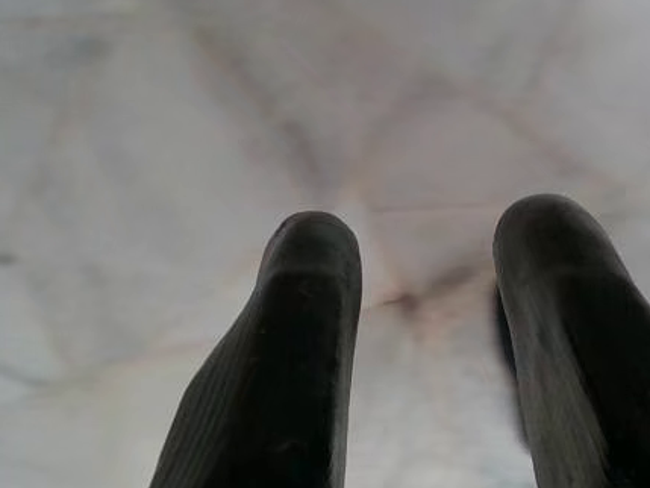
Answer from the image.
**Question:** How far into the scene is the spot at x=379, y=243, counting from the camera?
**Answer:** 64.6 cm

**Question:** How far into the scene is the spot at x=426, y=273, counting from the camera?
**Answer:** 63.8 cm

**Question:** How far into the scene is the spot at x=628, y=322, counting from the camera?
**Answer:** 6.7 cm

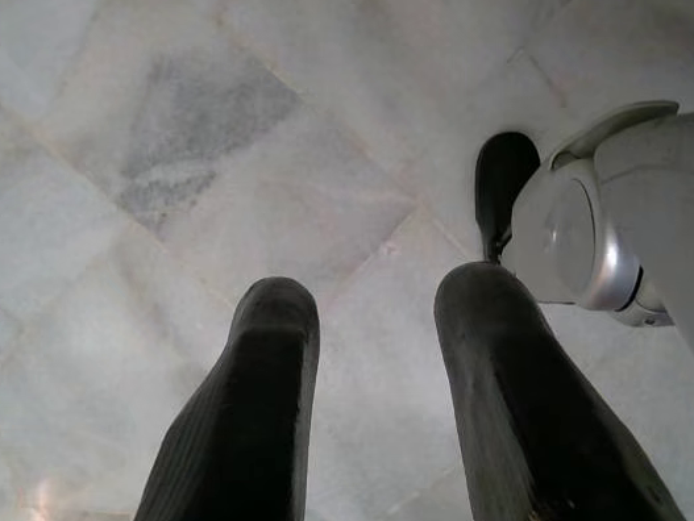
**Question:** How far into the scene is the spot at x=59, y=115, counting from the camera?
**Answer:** 64.6 cm

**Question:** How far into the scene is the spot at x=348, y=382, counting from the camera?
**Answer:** 65.9 cm

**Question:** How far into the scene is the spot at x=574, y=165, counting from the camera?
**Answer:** 26.1 cm

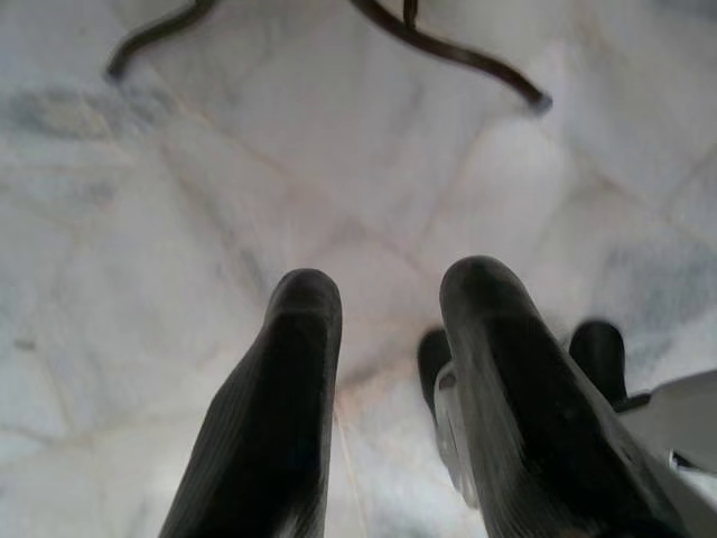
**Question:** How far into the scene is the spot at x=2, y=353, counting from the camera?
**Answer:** 67.1 cm

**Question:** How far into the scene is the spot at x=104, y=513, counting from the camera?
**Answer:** 65.4 cm

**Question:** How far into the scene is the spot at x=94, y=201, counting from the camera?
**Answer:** 67.4 cm

